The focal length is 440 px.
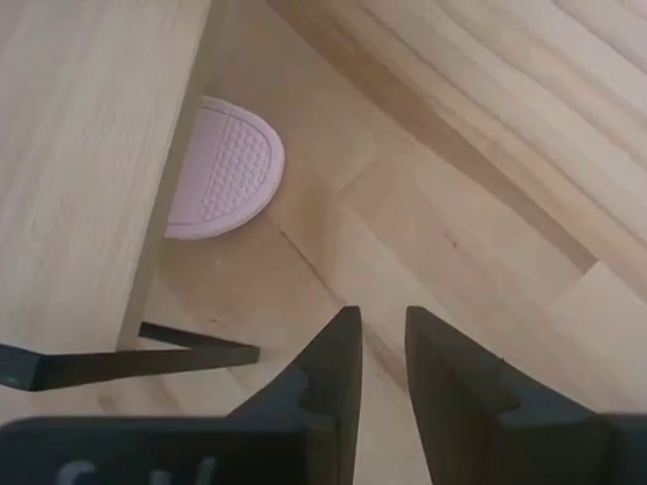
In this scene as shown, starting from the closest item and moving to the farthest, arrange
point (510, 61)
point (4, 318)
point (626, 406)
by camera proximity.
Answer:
1. point (4, 318)
2. point (626, 406)
3. point (510, 61)

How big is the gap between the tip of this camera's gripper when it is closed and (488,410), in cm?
4.9

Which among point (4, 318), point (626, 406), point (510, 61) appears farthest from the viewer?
point (510, 61)

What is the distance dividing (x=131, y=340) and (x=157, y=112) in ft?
0.314

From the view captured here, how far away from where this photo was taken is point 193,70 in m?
0.190

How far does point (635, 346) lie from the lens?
25.3cm

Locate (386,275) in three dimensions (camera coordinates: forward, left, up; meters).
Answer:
(0.297, -0.043, -0.023)

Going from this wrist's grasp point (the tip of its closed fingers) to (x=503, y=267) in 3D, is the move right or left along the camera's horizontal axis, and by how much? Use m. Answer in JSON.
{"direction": "right", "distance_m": 0.102}

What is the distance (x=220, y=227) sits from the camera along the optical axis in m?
0.301

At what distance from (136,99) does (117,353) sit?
0.353 feet

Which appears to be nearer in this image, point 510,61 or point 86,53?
point 86,53

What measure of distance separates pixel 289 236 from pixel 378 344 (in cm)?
9.9

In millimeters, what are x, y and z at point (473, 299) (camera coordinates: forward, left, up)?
(281, -98, -37)

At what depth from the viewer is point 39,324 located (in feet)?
0.602

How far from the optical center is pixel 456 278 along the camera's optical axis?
286mm

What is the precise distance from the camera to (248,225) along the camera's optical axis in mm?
329

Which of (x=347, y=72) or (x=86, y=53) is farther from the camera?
(x=347, y=72)

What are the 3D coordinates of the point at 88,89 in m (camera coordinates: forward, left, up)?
(0.201, 0.105, 0.069)

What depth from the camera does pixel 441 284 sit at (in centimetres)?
28.7

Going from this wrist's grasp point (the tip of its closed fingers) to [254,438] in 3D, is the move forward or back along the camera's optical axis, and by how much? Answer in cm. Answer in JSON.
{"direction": "back", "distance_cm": 7.3}

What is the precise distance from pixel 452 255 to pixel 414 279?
0.098 feet

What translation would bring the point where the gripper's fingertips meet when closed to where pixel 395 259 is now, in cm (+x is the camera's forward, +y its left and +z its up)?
(18.9, -3.3, 0.8)

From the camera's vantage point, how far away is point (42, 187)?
196 millimetres

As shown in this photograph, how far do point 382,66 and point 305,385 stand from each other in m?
0.308

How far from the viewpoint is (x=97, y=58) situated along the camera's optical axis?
0.668 ft

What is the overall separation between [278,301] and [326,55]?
0.192 meters
